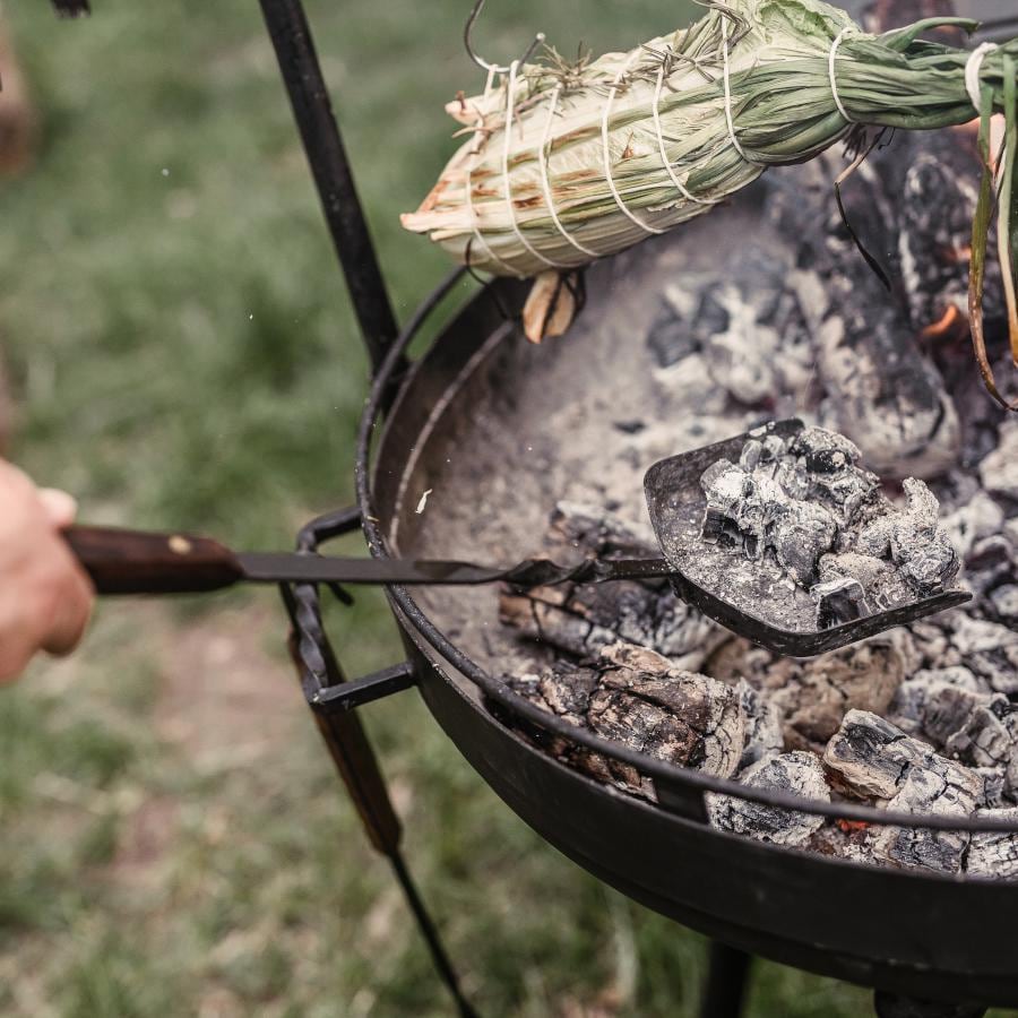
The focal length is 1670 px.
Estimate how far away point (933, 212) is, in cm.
133.2
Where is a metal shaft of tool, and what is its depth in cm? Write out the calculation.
Pixel: (443, 569)
Opposite edges: (243, 569), (671, 569)
Span in the image = 671 − 243 = 428 px
True span ≈ 26.7 cm
Distance from the camera = focal length × true span / span in the image = 1670 × 26.7 / 428 = 104.2 cm
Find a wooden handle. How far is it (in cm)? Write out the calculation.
Pixel: (152, 561)
Opposite edges: (72, 550), (242, 572)
Span in the image = √((242 − 72)² + (572 − 550)²) = 171 px
True span ≈ 9.5 cm
Distance from the camera = focal length × true span / span in the image = 1670 × 9.5 / 171 = 92.8 cm
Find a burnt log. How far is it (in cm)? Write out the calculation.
Pixel: (637, 714)
Opposite edges: (503, 680), (764, 736)
Span in the image = √((764 − 503)² + (736 − 680)²) = 267 px
True span ≈ 18.0 cm
Distance from the camera = focal length × true span / span in the image = 1670 × 18.0 / 267 = 112.6 cm
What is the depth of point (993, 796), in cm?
112.5
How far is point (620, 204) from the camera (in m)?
1.145
